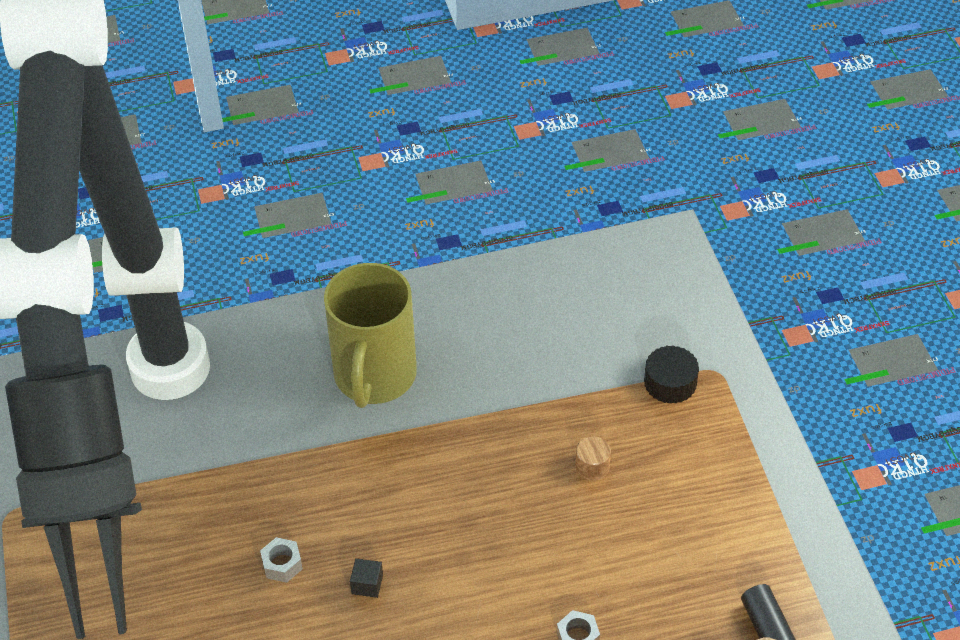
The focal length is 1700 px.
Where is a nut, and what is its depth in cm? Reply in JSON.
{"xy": [279, 550], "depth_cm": 148.7}
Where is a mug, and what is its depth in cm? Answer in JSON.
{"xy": [373, 350], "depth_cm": 153.8}
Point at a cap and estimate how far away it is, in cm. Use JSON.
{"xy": [671, 374], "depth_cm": 158.3}
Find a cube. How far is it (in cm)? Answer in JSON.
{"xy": [366, 577], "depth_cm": 145.0}
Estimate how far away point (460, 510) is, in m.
1.520
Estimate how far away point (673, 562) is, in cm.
148.3
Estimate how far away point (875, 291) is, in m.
2.876
